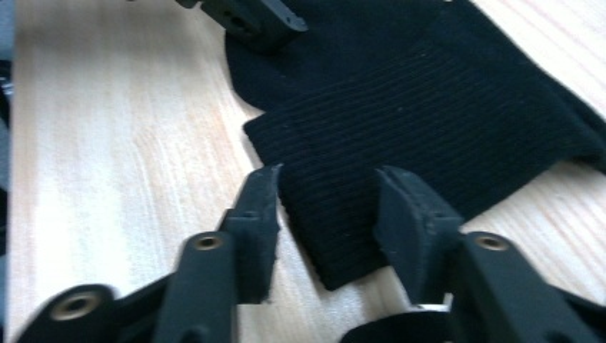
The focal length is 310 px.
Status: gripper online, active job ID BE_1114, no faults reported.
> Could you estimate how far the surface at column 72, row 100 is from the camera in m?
The image puts the surface at column 72, row 100 at a depth of 0.144 m.
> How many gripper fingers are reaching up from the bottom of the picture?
two
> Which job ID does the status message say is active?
BE_1114
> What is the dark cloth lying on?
a light wooden surface
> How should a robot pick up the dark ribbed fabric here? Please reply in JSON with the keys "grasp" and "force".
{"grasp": "pinch the ribbed end between the two fingers and lift it slowly", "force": "gentle but firm enough that the soft fabric doesn't slip"}
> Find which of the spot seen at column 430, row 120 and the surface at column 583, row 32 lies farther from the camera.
Of the pair the spot seen at column 430, row 120 and the surface at column 583, row 32, the one farther out is the surface at column 583, row 32.
